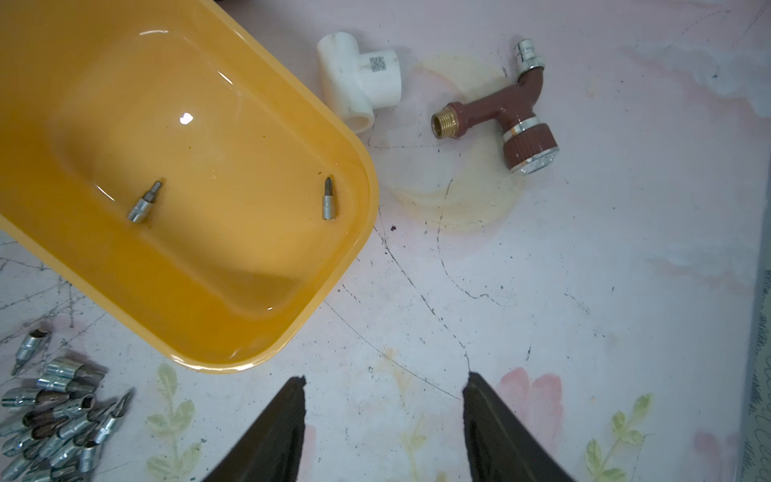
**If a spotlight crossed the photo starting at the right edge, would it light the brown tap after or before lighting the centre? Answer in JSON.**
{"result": "before"}

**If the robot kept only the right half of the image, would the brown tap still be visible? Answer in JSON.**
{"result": "yes"}

